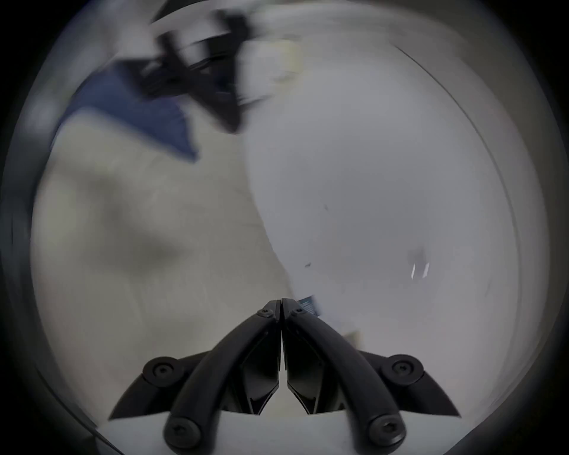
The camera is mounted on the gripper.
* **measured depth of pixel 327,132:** 118.3 centimeters
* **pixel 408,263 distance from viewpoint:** 100.3 centimeters
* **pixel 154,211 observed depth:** 38.0 centimeters
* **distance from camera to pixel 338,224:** 114.1 centimeters
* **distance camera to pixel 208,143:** 98.2 centimeters
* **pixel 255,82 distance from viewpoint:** 133.3 centimeters
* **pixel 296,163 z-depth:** 123.2 centimeters
